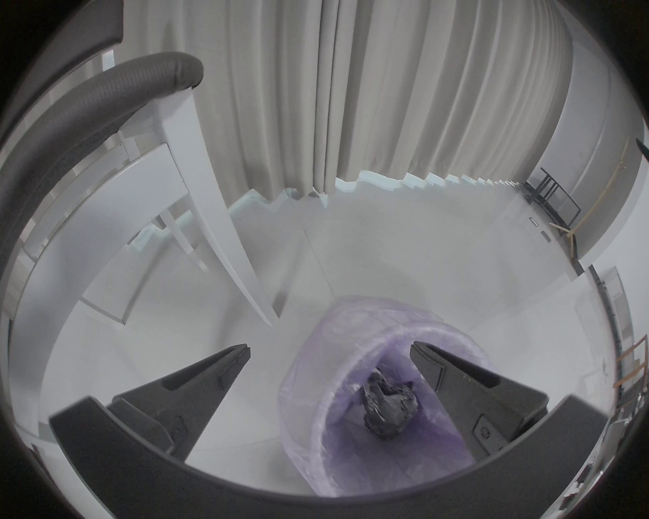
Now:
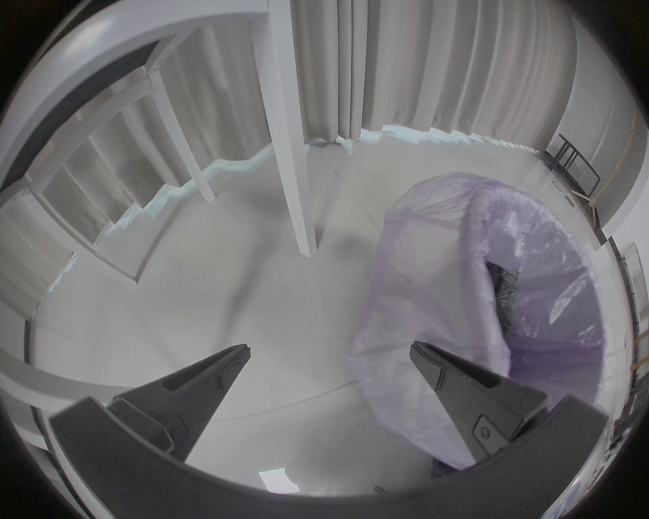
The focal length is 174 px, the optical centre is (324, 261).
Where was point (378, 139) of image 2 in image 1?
[353, 187]
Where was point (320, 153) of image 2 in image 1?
[294, 207]
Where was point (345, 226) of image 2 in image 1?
[306, 294]
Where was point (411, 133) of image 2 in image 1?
[386, 182]
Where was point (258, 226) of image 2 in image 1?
[229, 288]
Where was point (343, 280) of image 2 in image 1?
[298, 348]
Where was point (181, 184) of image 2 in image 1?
[162, 227]
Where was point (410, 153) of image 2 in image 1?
[381, 206]
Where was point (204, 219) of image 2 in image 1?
[183, 272]
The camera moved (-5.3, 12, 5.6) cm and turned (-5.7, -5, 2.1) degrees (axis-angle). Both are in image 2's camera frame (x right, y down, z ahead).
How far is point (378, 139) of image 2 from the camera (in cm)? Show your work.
Match in image 1: (353, 187)
Lens distortion: too large to triangulate
Depth by eye ≈ 62.9 cm
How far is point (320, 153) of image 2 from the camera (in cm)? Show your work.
Match in image 1: (294, 207)
Lens distortion: too large to triangulate
Depth by eye ≈ 56.0 cm
